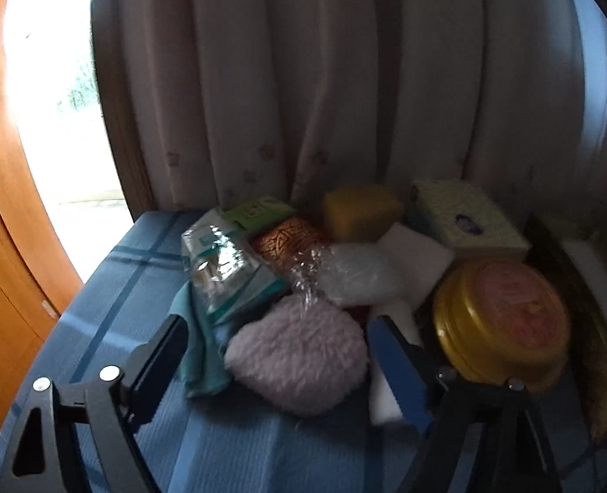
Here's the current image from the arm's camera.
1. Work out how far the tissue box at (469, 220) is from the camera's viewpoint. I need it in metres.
Close to 0.214 metres.
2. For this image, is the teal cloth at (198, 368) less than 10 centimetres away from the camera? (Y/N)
N.
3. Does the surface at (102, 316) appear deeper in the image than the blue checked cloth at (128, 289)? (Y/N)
N.
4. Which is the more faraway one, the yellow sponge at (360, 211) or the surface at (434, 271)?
The yellow sponge at (360, 211) sits farther back.
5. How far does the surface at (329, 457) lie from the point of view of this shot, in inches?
4.5 inches or so.
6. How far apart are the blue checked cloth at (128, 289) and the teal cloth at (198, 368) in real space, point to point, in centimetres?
Around 12.4 centimetres, point to point.
